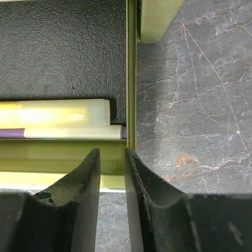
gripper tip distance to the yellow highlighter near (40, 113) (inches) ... 3
